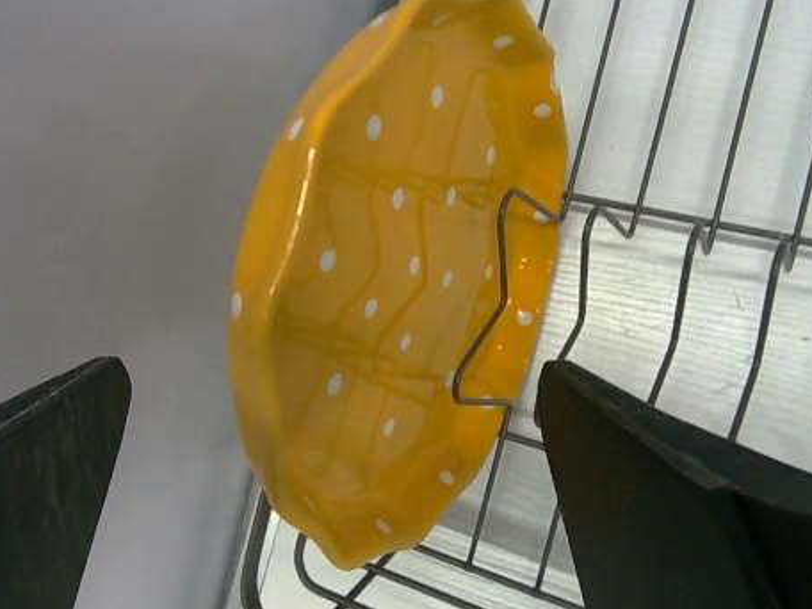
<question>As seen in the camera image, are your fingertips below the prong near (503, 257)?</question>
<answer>yes</answer>
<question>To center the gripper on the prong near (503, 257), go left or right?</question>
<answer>right</answer>
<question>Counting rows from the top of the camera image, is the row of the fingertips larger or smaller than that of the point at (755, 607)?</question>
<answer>smaller</answer>
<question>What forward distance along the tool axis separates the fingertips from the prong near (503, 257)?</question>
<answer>about 10.1 centimeters</answer>
